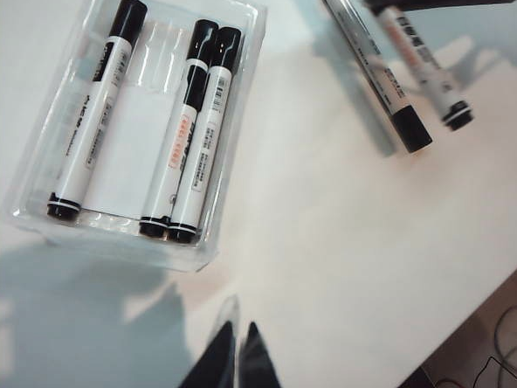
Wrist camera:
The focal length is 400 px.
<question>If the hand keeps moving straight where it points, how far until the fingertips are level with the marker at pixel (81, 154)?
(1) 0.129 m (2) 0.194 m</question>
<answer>1</answer>
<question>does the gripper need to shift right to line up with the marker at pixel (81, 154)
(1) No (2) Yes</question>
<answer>1</answer>
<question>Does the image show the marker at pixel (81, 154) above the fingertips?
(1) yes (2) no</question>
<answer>1</answer>
